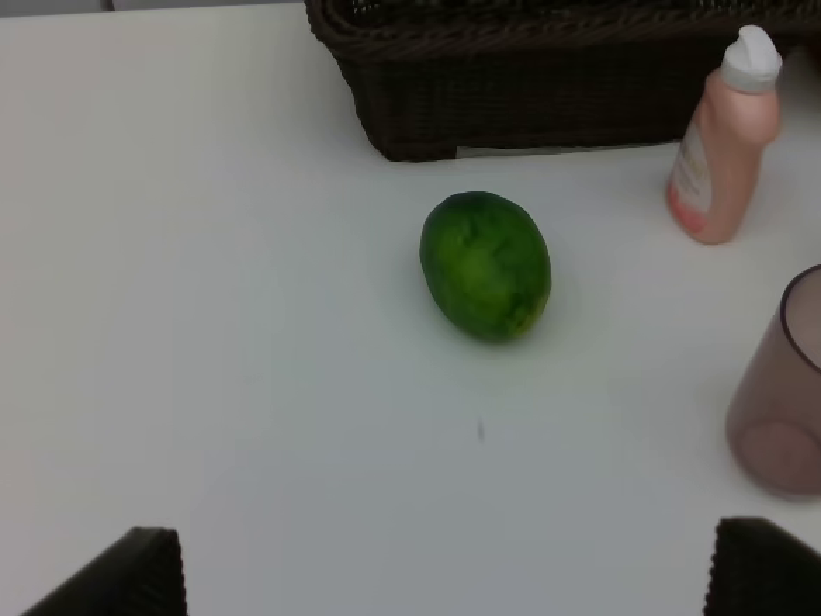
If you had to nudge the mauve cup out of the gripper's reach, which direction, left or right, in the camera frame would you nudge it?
Right.
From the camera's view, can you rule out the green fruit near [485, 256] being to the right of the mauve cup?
Yes.
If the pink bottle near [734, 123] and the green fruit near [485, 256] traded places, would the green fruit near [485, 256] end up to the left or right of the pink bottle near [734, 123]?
Right.
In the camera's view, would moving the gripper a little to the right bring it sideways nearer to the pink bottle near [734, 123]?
Yes.
